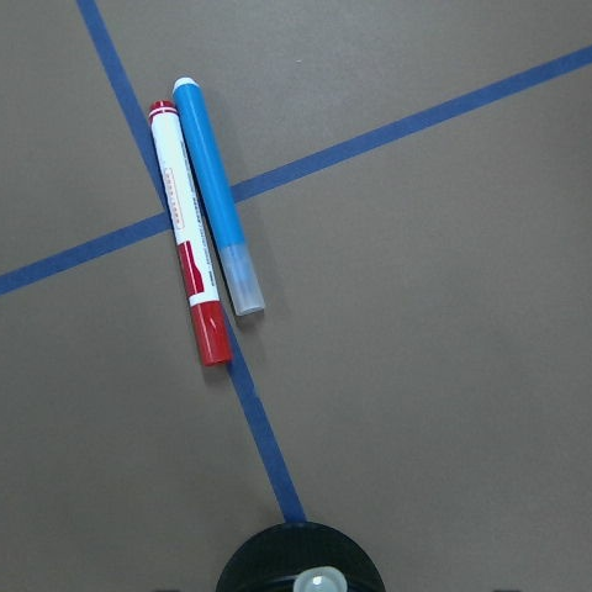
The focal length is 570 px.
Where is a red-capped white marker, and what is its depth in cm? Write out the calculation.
Location: (164, 120)
Endpoints: (161, 102), (217, 363)
Apparent size = √((217 - 161)² + (363 - 102)²) = 267 px
Real size ≈ 14.2 cm
Depth = focal length · real size / apparent size = 570 · 14.2 / 267 = 30.3 cm
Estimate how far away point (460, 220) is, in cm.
30.6
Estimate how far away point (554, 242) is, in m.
0.304
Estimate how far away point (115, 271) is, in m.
0.300
